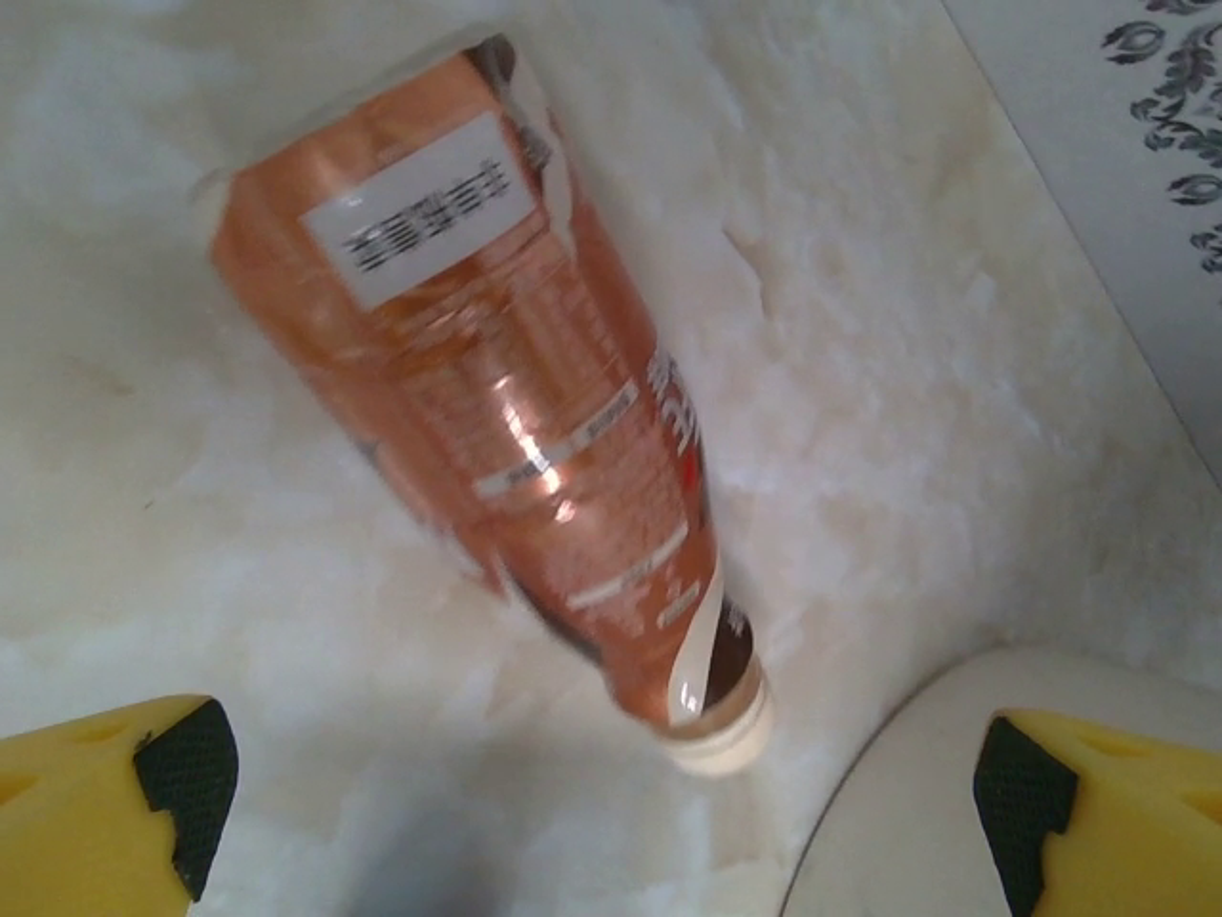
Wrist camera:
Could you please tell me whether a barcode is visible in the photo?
Yes, there is a barcode on a white patch.
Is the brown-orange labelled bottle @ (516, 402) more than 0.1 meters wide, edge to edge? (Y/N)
N
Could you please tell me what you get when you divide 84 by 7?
84 divided by 7 is 12.
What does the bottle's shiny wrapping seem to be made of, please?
Thin plastic film
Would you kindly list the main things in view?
An orange-brown bottle, yellow and dark gripper fingers, a pale round object, a marbled surface and a patterned area.
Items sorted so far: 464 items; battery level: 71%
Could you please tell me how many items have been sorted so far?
464 items
